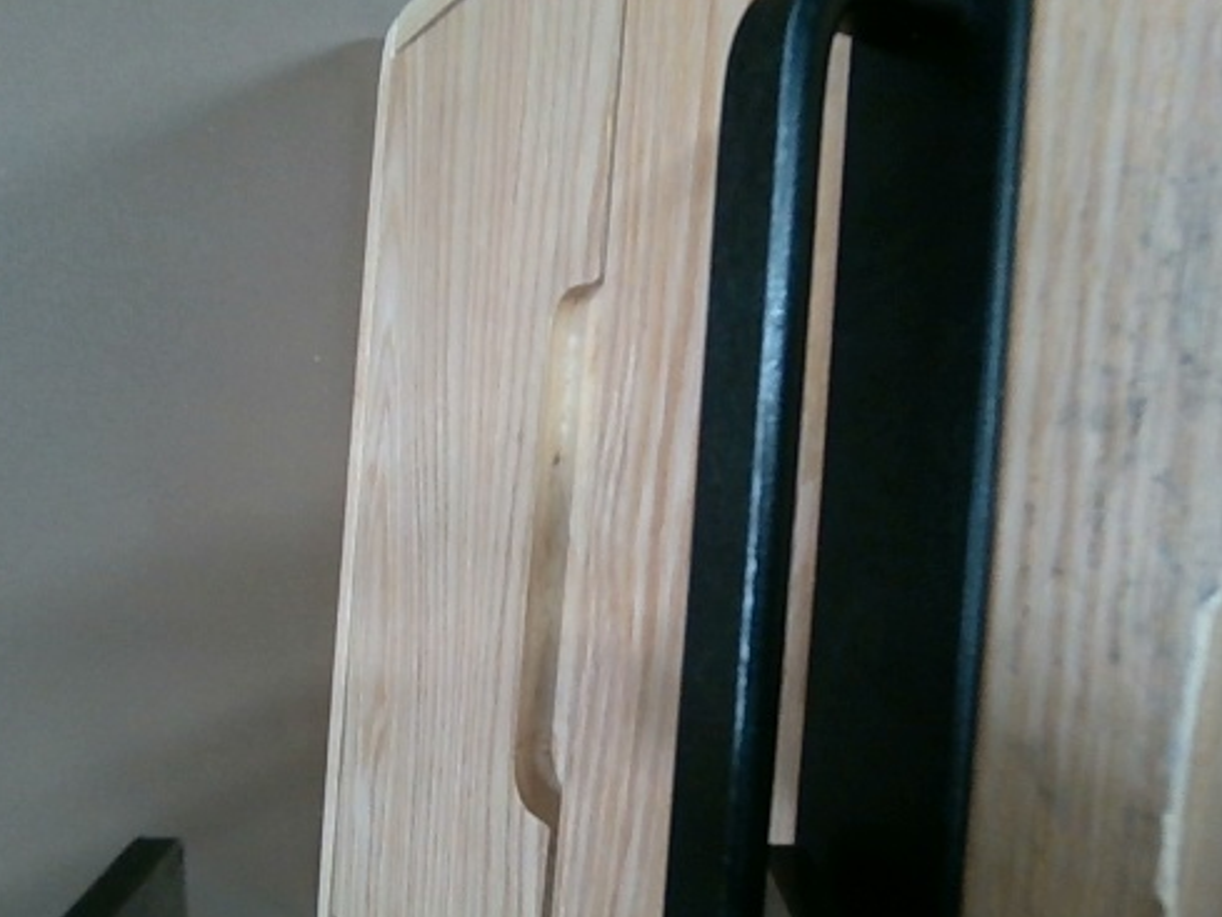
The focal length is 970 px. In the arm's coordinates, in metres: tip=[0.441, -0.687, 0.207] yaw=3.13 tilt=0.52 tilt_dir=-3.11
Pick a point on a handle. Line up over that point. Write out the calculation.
Handle: pixel (738, 510)
Where the gripper would land: (213, 581)
Gap right in the picture ≈ 0.018 m
Gap up in the picture ≈ 0.055 m
Picture right, in the arm's axes = (cos(yaw), sin(yaw)) = (cos(3.13), sin(3.13)) = (-1.000, 0.012)
Picture up, in the arm's axes = (-sin(yaw), cos(yaw)) = (-0.012, -1.000)
Move = gap right · picture right + gap up · picture up = 0.018 · (-1.000, 0.012) + 0.055 · (-0.012, -1.000) = (-0.019, -0.055) m
Goal = tip + move = (0.441, -0.687) + (-0.019, -0.055) = (0.422, -0.742) m
Distance to move = √((-0.019)² + (-0.055)²) = 0.058 m
Already lined up (within 0.02 m)? 0.058 ≥ 0.02, so no
